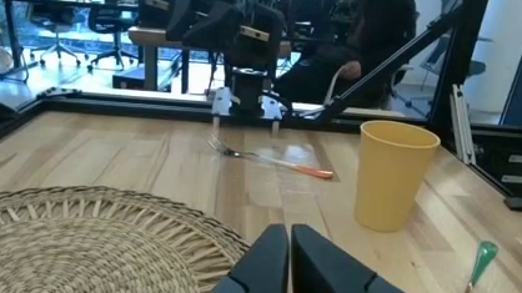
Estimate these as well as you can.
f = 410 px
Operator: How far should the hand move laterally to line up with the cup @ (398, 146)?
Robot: right by 12.9 cm
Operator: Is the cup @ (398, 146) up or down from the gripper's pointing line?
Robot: down
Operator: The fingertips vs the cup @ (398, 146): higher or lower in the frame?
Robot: lower
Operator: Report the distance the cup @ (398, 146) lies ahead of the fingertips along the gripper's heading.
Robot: 28.0 cm
